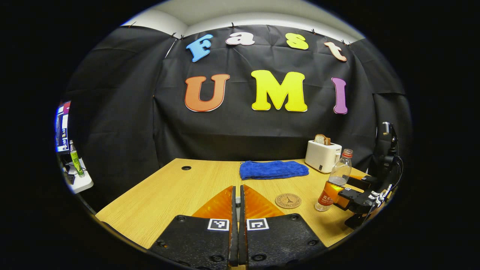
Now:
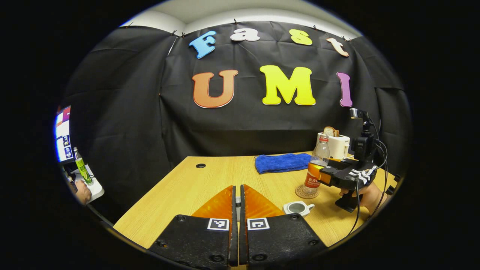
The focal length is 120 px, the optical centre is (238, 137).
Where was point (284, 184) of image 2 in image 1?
[265, 192]
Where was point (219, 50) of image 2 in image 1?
[214, 54]
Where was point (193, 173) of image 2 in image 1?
[178, 174]
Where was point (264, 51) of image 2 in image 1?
[257, 56]
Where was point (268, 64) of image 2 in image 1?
[260, 69]
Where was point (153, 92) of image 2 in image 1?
[148, 94]
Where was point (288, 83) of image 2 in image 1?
[279, 88]
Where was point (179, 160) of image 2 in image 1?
[167, 161]
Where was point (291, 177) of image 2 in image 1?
[275, 185]
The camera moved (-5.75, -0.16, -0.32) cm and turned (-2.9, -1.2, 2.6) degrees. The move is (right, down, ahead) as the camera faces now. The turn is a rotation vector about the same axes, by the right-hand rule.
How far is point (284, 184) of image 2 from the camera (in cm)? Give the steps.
In image 1: (265, 192)
Lens distortion: too large to triangulate
Depth by eye ~ 39.1 cm
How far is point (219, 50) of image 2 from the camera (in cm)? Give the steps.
In image 1: (214, 54)
Lens distortion: too large to triangulate
Depth by eye ~ 64.1 cm
